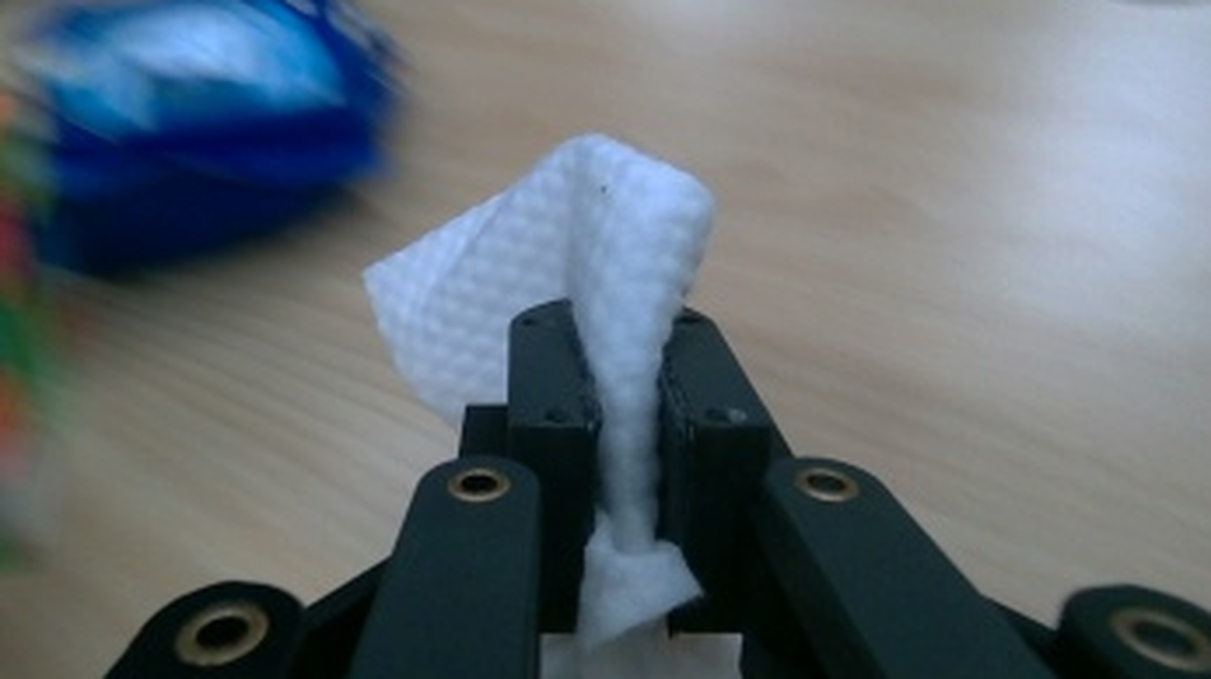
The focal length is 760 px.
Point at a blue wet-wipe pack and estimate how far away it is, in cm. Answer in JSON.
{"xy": [215, 78], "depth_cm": 26.5}
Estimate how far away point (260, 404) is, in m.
0.206
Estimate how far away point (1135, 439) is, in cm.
16.2
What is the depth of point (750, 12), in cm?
30.8
